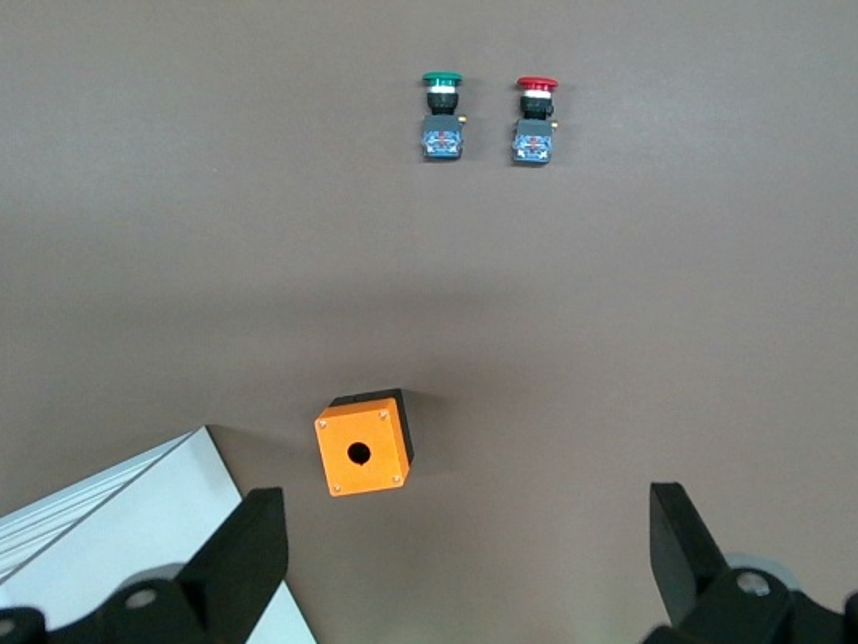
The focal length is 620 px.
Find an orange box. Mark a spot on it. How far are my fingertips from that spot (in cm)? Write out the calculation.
Where the fingertips would meet: pixel (468, 495), depth ≈ 16.4 cm
Orange box: pixel (362, 428), depth ≈ 58.1 cm
Forward = object depth - fingertip depth = 58.1 - 16.4 = 41.7 cm
Right of the fingertips ≈ -12.7 cm
Down from the fingertips ≈ 8.9 cm
Straight-line distance = sqrt(forward^2 + right^2 + down^2) = sqrt(41.7^2 + (-12.7)^2 + 8.9^2) = 44.5 cm
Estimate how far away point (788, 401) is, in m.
0.637
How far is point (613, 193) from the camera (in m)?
0.612
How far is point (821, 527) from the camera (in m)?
0.655
